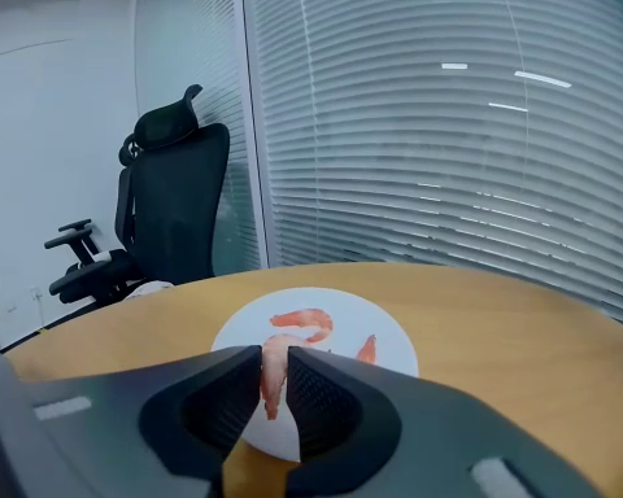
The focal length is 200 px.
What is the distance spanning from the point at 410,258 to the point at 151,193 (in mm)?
793

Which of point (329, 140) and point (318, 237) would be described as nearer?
point (329, 140)

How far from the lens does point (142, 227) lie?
0.56 metres

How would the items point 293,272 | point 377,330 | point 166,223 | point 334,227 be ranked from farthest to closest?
point 166,223 → point 334,227 → point 293,272 → point 377,330

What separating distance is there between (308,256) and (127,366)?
451 millimetres

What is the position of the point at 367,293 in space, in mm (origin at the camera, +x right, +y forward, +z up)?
(64, 219, -50)

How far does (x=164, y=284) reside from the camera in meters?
0.58

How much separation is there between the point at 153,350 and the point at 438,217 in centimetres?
42.9

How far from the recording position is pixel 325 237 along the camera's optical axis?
0.47m

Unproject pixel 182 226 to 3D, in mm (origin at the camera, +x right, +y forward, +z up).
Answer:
(-380, 499, 70)

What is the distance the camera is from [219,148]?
424 mm

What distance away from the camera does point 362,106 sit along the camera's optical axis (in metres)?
0.31

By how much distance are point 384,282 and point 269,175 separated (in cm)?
39.8

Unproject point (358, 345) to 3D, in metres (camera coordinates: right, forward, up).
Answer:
(0.039, 0.145, -0.075)

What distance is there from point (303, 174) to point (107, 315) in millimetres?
445

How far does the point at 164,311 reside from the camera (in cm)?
17.5

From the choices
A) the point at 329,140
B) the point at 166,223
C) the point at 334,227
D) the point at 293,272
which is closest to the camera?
the point at 293,272

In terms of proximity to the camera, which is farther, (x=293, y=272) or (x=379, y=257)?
(x=379, y=257)

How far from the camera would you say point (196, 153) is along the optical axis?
448mm

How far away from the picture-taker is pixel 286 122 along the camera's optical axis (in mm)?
402

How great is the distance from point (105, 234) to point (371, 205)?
1.62 metres

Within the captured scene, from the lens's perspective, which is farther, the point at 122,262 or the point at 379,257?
the point at 122,262

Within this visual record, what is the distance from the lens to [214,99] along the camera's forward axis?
0.45 metres
